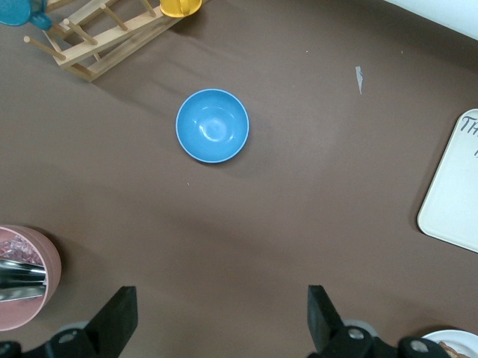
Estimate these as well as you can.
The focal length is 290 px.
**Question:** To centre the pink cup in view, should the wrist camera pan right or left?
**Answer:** Left.

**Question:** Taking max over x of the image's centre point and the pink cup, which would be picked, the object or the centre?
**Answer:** The centre.

